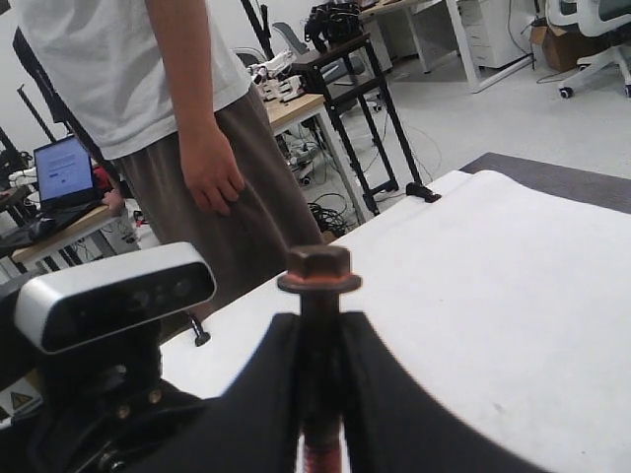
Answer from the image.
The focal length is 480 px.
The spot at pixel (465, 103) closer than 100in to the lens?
No

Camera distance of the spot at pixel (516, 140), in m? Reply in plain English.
Along the camera's viewing axis, the spot at pixel (516, 140) is 2.499m out.

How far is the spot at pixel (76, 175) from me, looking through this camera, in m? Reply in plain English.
The camera is separated from the spot at pixel (76, 175) by 1.796m.

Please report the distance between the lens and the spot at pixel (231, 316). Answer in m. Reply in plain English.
Along the camera's viewing axis, the spot at pixel (231, 316) is 0.709m out.

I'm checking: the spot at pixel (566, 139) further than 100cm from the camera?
Yes

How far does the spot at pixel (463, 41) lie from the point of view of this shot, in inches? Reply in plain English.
The spot at pixel (463, 41) is at a depth of 133.7in.

